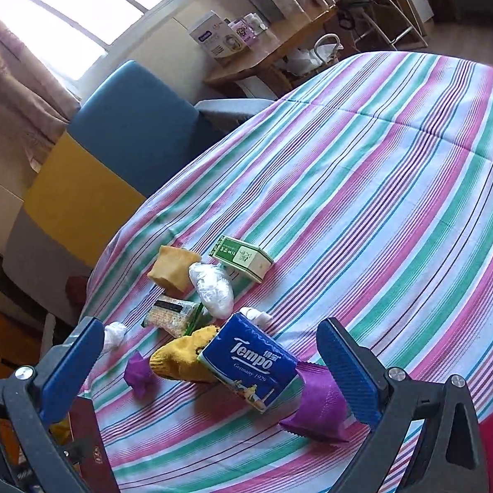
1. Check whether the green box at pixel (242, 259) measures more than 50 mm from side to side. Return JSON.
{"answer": false}
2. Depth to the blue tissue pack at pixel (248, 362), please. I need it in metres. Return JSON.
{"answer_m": 0.185}
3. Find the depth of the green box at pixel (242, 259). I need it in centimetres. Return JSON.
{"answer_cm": 27.0}
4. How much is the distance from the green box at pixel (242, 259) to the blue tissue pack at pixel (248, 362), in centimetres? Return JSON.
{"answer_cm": 11.5}
